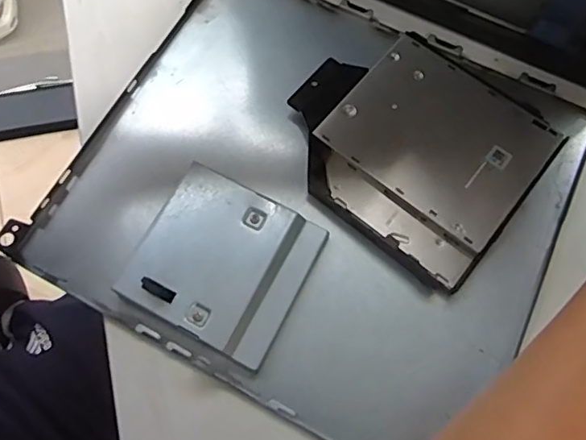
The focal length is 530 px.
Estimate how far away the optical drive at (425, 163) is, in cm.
35.3
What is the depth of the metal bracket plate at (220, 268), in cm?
32.3
